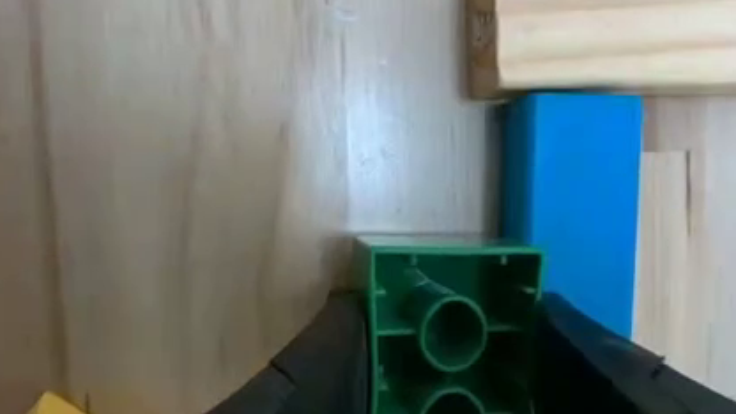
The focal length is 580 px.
The spot at [591, 137] lies at roughly 10.7 cm from the camera.
The spot at [529, 43] lies at roughly 10.3 cm from the camera.
In camera coordinates, the spot at [126, 9] has a depth of 10.3 cm.
The spot at [119, 92] is at a depth of 10.4 cm.
The depth of the spot at [443, 367] is 8.9 cm.
